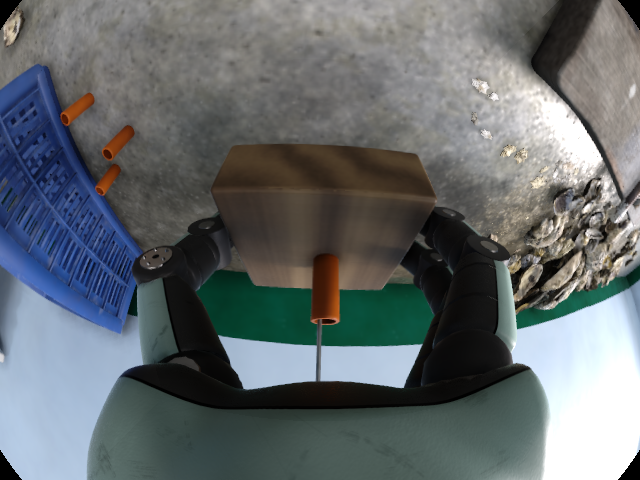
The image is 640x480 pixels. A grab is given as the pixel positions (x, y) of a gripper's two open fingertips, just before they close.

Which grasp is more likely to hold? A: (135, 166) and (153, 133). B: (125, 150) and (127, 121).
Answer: B

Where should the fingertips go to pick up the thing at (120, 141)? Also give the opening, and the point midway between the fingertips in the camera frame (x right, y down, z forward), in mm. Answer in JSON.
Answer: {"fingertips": [[114, 123], [135, 148]], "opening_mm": 38, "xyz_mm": [-198, -105, 157]}

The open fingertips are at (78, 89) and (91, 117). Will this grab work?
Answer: Yes

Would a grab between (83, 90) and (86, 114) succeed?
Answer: Yes

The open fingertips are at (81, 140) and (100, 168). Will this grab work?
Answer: No

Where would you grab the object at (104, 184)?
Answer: [[104, 160], [120, 183]]

